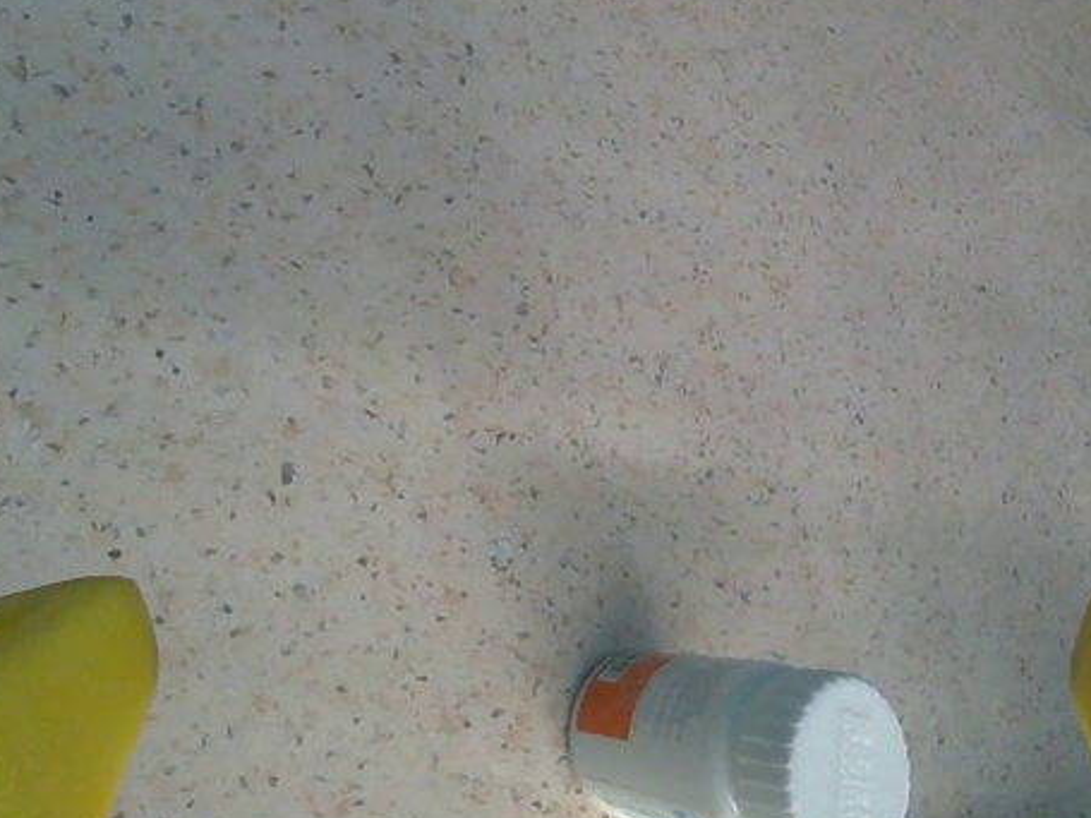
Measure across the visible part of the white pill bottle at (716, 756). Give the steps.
Actual span ~ 8.9 cm
Edge pixels: (570, 738), (910, 780)
Span in the image = sqrt((910 - 570)**2 + (780 - 738)**2) = 343 px
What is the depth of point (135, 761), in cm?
19.6
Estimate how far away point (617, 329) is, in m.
0.30
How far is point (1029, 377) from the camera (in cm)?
44.7
